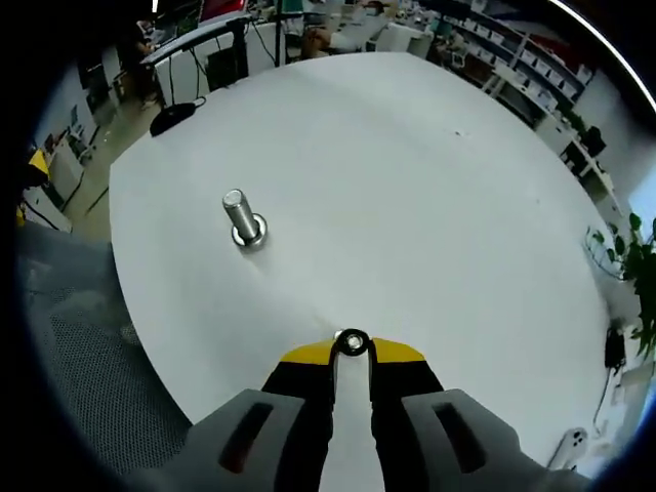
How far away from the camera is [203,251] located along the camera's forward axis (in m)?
0.194

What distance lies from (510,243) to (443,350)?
0.195m

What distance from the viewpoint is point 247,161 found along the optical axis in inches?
10.01

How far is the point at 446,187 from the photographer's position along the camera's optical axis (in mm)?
275

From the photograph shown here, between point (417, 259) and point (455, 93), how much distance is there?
63.4 cm

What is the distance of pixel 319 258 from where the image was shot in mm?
207

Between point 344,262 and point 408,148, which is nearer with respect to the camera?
point 344,262

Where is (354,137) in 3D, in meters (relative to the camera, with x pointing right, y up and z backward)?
(0.015, 0.162, -0.296)

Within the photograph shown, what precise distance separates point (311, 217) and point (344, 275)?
71 mm

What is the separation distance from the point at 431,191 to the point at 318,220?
6.11 inches

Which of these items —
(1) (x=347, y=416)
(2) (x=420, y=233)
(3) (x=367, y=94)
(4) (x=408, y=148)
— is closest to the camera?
(1) (x=347, y=416)

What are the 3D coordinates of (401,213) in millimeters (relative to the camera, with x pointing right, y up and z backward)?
(66, 37, -243)

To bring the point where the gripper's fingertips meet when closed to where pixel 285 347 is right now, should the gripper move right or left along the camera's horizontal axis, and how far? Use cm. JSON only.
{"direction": "left", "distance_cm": 6.1}

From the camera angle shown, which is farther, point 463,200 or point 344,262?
point 463,200

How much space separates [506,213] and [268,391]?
0.375m

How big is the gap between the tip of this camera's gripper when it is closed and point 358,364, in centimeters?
6.2

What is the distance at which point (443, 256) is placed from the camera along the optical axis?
0.224m

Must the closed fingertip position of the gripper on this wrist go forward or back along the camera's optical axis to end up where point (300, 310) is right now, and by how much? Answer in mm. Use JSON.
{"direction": "forward", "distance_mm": 56}

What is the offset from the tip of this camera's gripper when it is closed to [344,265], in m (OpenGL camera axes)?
(-0.010, 0.036, -0.079)

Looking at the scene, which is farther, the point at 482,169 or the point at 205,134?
the point at 482,169

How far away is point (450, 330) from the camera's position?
7.43 inches

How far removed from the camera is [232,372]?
0.149 metres

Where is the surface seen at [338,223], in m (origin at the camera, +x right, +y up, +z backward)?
(-0.005, 0.023, -0.227)

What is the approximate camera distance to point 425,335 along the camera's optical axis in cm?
18.5

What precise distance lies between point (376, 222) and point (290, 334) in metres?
0.143

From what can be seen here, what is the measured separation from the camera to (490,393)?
0.158 m

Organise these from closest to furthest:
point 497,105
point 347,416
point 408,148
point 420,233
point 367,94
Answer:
1. point 347,416
2. point 420,233
3. point 408,148
4. point 367,94
5. point 497,105
